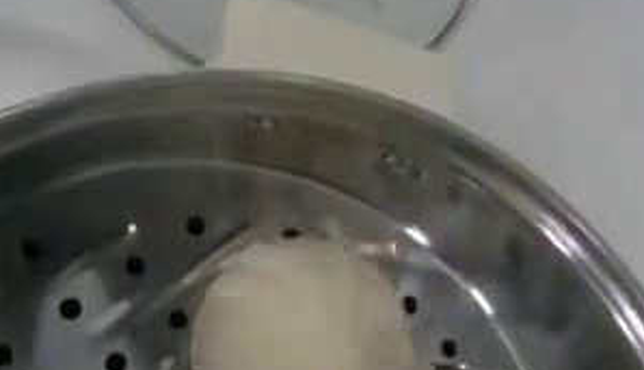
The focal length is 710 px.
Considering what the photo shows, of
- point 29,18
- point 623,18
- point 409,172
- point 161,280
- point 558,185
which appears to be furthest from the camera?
point 623,18

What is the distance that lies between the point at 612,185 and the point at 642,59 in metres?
0.102

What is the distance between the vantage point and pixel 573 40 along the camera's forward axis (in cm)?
51.7

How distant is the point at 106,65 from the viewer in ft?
1.302

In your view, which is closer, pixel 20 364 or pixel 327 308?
pixel 20 364

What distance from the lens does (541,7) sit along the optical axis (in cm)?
51.3

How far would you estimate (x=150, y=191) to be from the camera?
239 millimetres

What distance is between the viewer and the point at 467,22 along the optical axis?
1.600 feet

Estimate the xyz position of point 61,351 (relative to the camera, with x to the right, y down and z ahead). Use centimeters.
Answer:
(-8.4, 5.3, 22.0)

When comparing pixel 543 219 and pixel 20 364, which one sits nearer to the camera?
pixel 20 364

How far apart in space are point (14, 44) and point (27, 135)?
212mm

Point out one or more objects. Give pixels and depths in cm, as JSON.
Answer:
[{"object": "baozi", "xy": [297, 342], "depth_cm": 24.7}]

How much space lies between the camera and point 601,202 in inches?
19.57

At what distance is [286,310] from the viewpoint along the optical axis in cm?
25.1

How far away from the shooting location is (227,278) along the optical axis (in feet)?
0.811

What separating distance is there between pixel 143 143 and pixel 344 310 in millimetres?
92

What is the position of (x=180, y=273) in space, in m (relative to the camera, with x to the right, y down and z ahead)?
(-0.049, 0.030, 0.241)

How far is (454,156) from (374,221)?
39 mm
